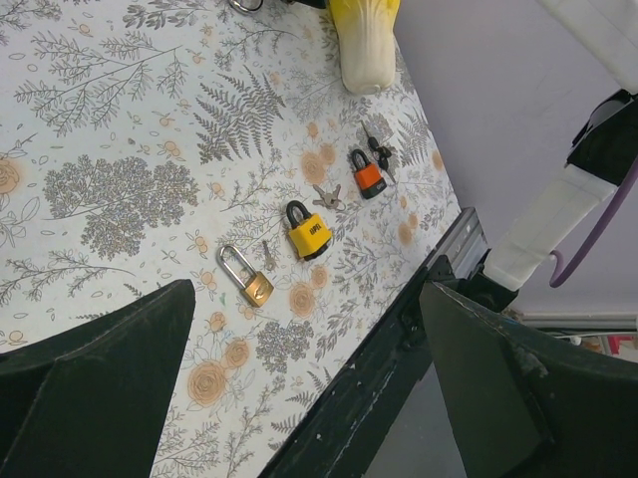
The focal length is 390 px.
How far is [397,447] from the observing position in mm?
554

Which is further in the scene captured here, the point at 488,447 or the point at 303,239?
the point at 303,239

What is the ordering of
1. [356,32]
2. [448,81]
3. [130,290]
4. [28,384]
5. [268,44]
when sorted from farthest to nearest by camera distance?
[448,81] → [356,32] → [268,44] → [130,290] → [28,384]

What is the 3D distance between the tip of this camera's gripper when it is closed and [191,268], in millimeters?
250

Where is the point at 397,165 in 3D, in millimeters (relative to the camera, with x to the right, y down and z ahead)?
(146, -131, 664)

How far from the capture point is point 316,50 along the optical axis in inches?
21.89

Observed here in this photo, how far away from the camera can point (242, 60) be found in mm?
456

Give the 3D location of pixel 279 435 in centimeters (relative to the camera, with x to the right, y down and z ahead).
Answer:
(-3.4, 20.6, 41.4)

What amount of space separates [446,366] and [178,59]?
15.62 inches

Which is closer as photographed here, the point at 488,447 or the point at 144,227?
the point at 488,447

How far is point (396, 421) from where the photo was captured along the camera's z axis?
1.841 ft

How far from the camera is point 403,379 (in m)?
0.586

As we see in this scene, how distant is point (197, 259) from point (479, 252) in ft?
2.226

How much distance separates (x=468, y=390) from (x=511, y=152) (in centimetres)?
76.2

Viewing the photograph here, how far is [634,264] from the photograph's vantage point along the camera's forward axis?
2.355 ft

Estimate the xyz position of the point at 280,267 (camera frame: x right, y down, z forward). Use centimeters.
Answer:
(-3.5, 2.8, 45.1)

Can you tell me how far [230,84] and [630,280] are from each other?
801 mm

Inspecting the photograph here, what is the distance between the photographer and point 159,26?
0.386 meters

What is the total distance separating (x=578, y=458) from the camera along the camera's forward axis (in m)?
0.066

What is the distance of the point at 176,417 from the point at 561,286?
80.6cm

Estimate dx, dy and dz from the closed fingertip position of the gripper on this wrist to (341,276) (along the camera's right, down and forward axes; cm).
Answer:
(4.2, 2.7, 37.2)

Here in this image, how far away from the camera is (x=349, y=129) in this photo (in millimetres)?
584

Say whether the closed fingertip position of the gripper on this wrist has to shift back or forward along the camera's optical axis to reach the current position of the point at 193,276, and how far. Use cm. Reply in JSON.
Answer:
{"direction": "forward", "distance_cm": 22.3}

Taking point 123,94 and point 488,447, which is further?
point 123,94

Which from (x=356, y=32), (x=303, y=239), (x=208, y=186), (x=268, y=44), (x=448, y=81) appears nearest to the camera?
(x=208, y=186)

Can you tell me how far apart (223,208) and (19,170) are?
0.576 feet

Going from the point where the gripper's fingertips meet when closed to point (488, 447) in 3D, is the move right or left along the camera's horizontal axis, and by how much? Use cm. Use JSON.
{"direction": "right", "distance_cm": 4.5}
